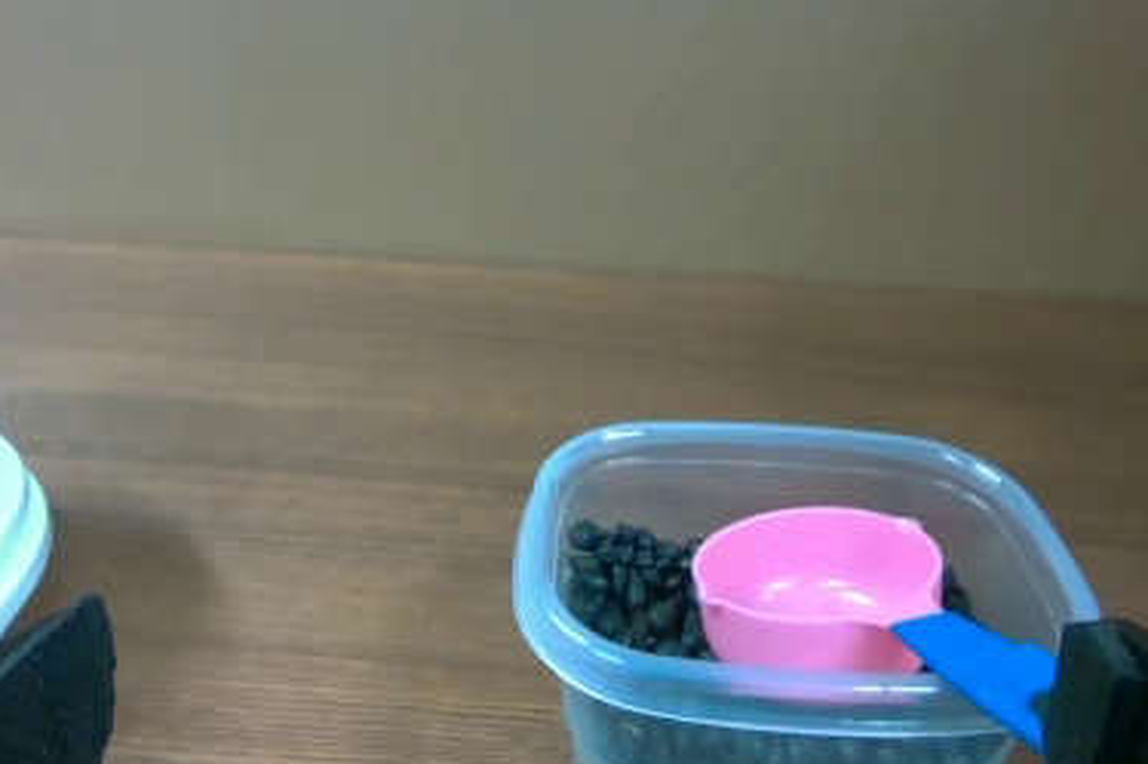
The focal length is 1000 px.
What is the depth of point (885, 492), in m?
0.338
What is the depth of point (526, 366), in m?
0.518
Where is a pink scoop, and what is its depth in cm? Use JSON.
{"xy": [814, 575], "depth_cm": 32.2}
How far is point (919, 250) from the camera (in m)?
0.630
